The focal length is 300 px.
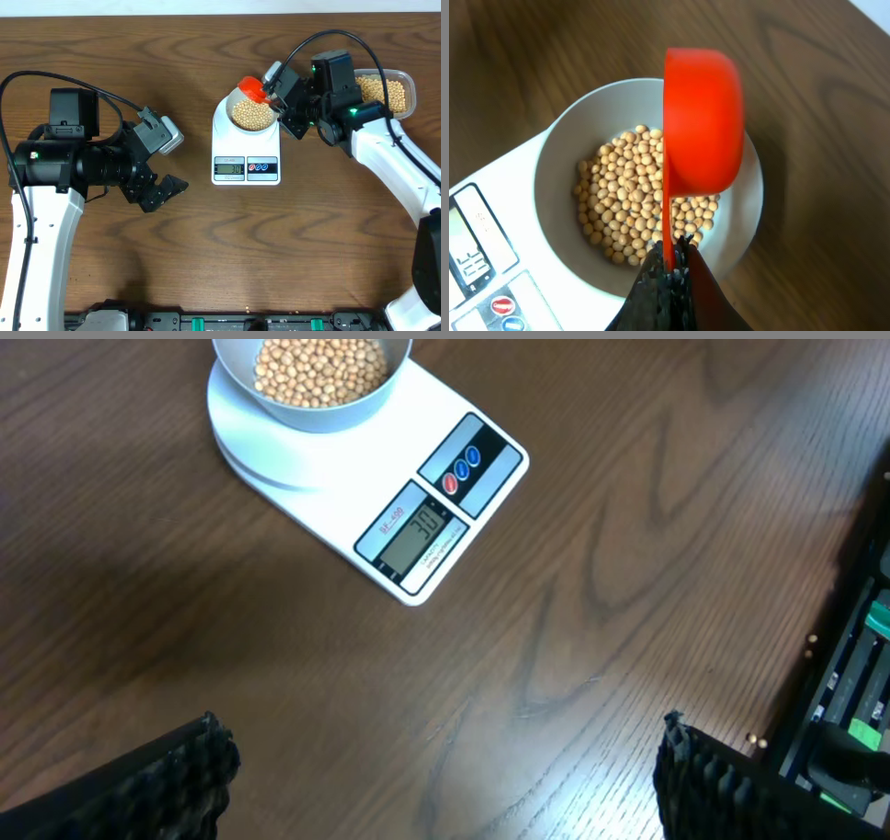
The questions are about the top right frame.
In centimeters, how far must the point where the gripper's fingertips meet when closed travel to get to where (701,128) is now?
4.8

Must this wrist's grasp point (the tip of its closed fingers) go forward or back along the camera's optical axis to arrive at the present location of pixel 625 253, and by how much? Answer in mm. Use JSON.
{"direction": "forward", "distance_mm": 83}

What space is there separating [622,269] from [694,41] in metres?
0.224

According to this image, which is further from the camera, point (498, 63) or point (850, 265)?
point (498, 63)

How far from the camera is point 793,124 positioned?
0.893 feet

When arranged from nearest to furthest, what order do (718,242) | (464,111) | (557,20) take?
(718,242) → (464,111) → (557,20)

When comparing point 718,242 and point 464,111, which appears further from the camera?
point 464,111

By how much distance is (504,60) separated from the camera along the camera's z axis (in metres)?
0.266

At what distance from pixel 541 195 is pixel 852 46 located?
33.1 cm

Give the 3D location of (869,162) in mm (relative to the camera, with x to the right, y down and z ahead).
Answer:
(180, -3, 267)

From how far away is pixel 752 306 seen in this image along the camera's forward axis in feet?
0.720

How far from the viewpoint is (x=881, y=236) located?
0.246 meters

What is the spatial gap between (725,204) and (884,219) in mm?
161

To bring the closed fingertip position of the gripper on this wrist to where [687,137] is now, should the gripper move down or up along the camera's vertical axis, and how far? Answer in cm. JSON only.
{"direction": "up", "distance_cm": 4.4}

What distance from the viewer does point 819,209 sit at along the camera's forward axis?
0.248 m

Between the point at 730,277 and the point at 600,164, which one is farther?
the point at 730,277

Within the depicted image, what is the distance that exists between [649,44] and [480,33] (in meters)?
0.158

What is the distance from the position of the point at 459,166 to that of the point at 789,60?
31.1 centimetres

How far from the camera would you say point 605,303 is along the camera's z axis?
0.618 feet

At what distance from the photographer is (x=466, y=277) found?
192mm

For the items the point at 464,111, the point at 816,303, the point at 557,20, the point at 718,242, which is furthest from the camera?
the point at 557,20

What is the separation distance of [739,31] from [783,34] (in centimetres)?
4.6

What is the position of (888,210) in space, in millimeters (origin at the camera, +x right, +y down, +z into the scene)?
(186, 38, 254)

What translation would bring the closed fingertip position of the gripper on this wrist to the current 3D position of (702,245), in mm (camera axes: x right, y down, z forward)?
(22, 15, 91)

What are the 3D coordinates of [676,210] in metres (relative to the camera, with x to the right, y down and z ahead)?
(0.004, 0.029, 0.188)

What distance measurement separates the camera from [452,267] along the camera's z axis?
194 millimetres

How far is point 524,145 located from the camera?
219 mm
